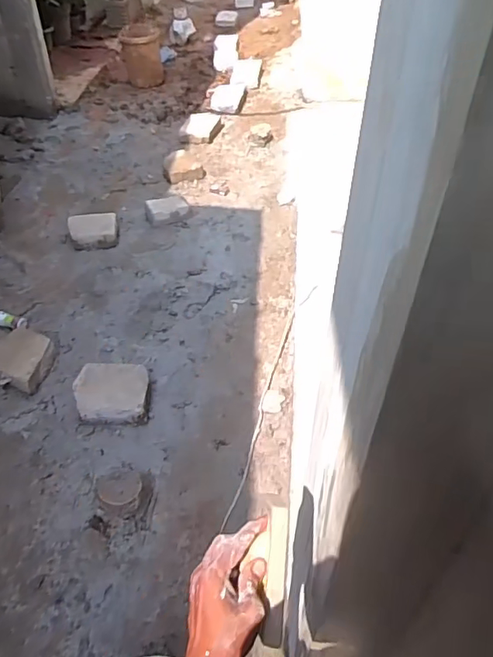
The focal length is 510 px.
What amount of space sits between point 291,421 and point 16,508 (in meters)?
0.791

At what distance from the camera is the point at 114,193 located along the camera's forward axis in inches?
102.06

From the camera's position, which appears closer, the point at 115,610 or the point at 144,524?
the point at 115,610

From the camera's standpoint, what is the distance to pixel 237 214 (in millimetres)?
2467

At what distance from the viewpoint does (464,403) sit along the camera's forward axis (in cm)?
35.6

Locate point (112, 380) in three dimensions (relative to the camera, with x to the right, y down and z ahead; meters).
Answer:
(-0.422, 0.165, 1.619)

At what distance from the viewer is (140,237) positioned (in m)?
2.329

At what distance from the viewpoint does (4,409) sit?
64.18 inches

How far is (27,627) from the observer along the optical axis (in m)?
1.144

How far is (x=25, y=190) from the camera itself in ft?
8.281

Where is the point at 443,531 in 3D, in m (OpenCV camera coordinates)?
(0.190, 0.196, 0.495)

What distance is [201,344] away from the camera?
6.041 ft

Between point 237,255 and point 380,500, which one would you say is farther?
point 237,255

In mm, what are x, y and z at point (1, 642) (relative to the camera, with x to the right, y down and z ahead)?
(-538, 690, 1126)

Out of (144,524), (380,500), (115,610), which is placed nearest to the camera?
(380,500)

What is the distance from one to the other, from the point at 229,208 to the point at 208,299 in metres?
0.705

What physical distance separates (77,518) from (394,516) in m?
1.098

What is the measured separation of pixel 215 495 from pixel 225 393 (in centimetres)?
35.9

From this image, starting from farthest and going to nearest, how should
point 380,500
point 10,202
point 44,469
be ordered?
point 10,202 → point 44,469 → point 380,500

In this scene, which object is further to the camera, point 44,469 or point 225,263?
point 225,263

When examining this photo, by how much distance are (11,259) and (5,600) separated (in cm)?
140.9

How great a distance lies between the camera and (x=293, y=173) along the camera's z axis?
2650 millimetres

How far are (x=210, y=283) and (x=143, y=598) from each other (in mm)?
1191
